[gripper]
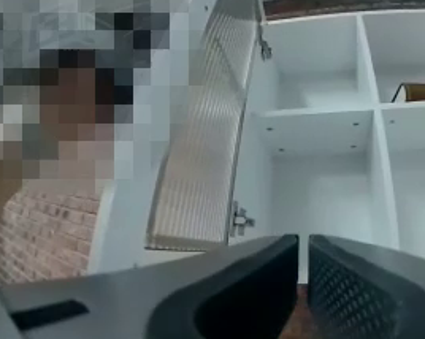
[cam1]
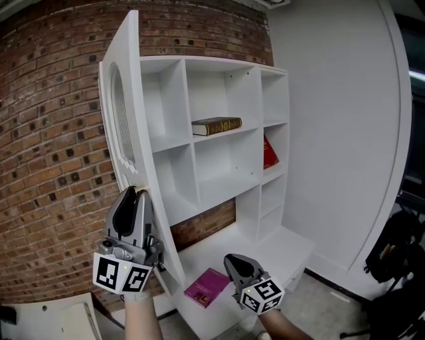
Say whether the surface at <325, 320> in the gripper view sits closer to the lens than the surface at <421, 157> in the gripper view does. Yep.
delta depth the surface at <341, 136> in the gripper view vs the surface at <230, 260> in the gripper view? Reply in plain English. Seen from the camera, the surface at <341, 136> in the gripper view lies further off than the surface at <230, 260> in the gripper view by about 41.1 cm.
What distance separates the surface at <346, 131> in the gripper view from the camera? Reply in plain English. The surface at <346, 131> in the gripper view lies at roughly 47.9 cm from the camera.
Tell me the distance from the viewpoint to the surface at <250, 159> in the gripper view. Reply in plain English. In camera coordinates, the surface at <250, 159> in the gripper view has a depth of 52.7 cm.
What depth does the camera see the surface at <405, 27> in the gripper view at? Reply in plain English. The surface at <405, 27> in the gripper view lies at roughly 43.3 cm from the camera.
